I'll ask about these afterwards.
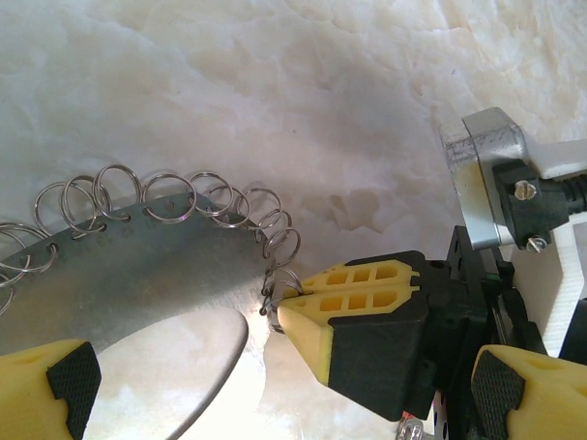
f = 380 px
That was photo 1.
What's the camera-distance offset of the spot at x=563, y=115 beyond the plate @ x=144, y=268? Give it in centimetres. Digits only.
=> 24.3
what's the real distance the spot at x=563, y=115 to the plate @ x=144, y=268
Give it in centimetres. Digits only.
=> 44.6
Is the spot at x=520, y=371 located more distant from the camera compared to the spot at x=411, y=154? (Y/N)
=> N
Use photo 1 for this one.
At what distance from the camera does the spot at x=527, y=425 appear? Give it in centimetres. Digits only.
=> 7.6
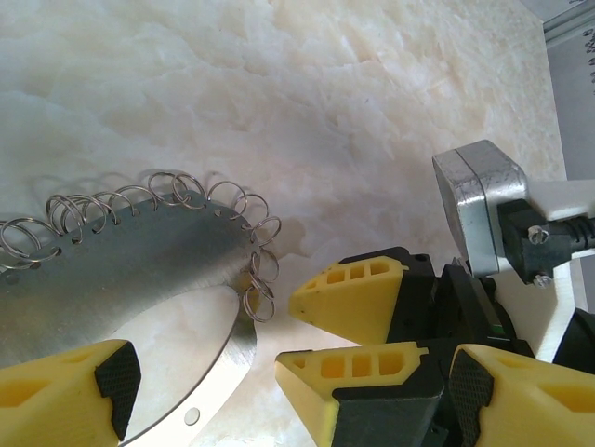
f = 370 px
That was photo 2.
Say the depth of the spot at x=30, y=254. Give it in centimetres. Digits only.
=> 16.1
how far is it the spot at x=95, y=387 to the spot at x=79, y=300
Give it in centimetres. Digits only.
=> 10.8
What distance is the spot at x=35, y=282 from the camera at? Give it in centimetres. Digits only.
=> 16.0
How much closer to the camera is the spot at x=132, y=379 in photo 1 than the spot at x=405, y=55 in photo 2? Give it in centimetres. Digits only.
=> 21.0
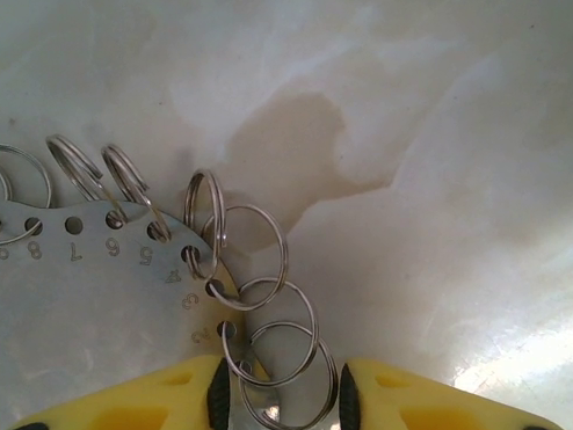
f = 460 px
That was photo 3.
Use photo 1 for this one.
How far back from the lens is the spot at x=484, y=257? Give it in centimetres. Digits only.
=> 17.2
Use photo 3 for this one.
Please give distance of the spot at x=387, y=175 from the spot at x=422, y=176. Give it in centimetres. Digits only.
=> 0.7
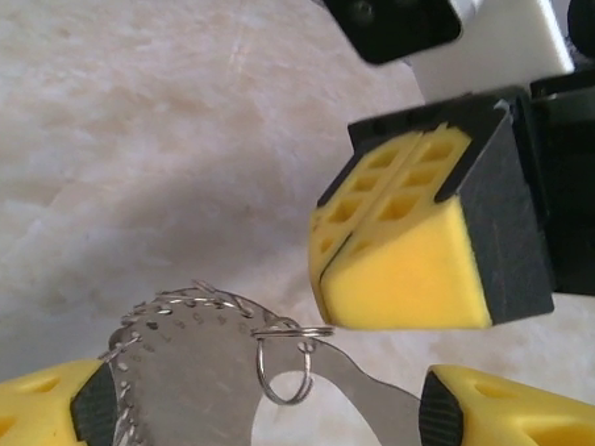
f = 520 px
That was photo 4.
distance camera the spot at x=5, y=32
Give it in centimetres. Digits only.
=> 43.8
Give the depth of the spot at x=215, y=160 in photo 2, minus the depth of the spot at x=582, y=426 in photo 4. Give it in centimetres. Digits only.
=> 14.8
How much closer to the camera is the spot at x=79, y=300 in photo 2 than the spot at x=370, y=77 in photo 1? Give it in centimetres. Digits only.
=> 8.3
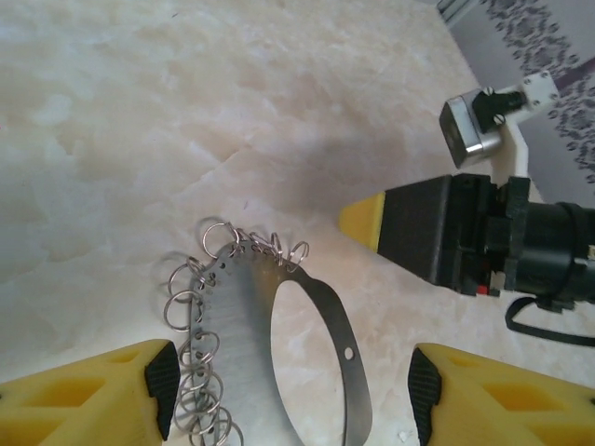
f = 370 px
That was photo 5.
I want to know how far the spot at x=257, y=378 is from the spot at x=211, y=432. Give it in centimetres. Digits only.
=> 3.8
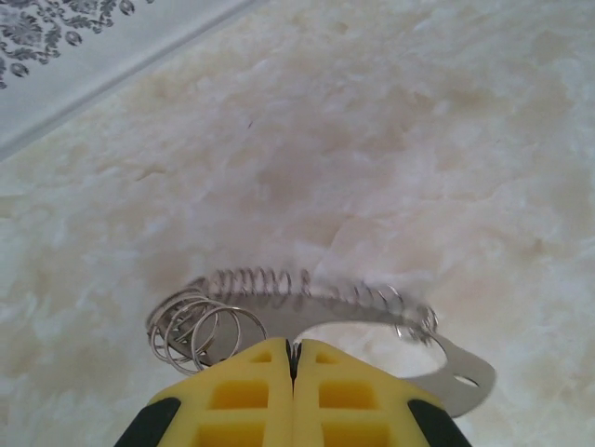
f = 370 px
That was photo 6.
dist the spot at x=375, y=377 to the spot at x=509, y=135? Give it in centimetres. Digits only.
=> 27.6
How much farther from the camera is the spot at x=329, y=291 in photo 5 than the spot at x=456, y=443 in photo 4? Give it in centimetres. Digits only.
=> 18.7
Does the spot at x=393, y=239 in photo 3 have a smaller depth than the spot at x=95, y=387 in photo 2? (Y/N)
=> N
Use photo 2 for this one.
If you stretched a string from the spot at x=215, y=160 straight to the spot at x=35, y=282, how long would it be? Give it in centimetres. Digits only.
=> 11.2
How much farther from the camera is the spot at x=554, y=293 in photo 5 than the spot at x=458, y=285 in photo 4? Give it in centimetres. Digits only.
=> 8.3
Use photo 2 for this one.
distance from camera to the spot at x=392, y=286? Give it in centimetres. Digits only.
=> 18.6
